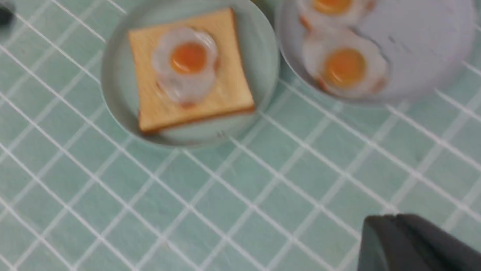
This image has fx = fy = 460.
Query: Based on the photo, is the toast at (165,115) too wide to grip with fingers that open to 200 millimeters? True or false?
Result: false
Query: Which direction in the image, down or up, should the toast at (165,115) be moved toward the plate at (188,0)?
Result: up
